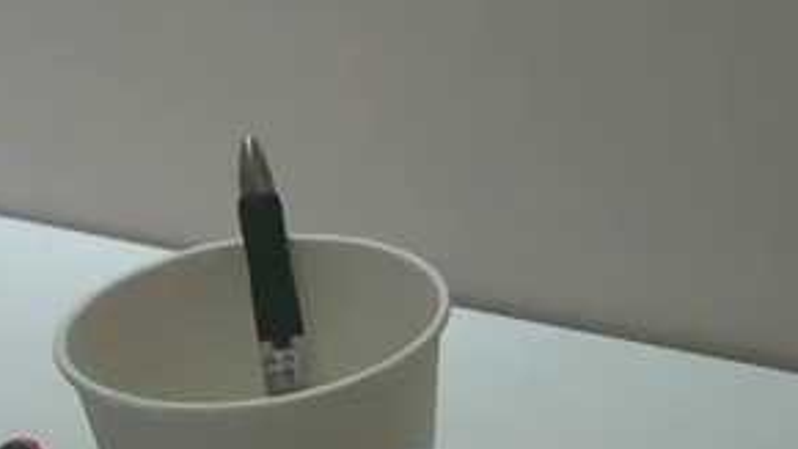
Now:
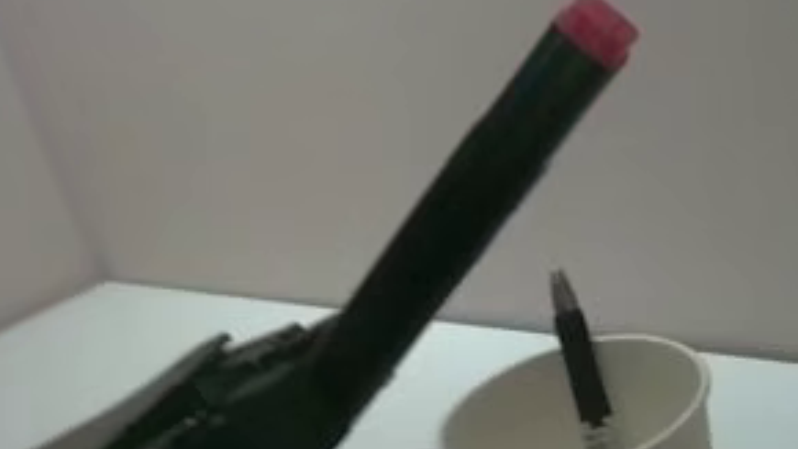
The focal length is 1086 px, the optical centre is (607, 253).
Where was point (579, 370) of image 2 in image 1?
[264, 274]
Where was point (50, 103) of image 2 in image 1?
out of view
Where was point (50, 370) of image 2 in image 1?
out of view
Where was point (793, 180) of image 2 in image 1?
[514, 103]
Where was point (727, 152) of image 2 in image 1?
[442, 60]
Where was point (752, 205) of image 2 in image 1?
[461, 125]
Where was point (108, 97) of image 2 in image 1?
out of view
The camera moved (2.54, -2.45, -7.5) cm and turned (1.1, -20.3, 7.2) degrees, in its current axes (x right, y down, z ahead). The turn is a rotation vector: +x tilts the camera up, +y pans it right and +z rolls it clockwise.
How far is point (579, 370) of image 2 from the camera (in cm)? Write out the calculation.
Same point in image 1: (264, 274)
Lens distortion: small
Without the rotation = (264, 274) rotated by (-1.1, 20.3, -7.2) degrees = (665, 311)
Parallax in x = 665 - 579 = 86 px
Pixels from centre = 665 - 607 = 58 px
Depth = (focal length * move right - pixels from centre * move ahead) / parallax = (1086 * 2.54 - 58 * (-7.5)) / 86 = (2758.44 - (-435)) / 86 = 3193.44 / 86 = 37.1 cm
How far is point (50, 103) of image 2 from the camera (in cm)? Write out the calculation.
Same point in image 1: out of view, so can't triangulate
Estimated depth ~ 94.8 cm
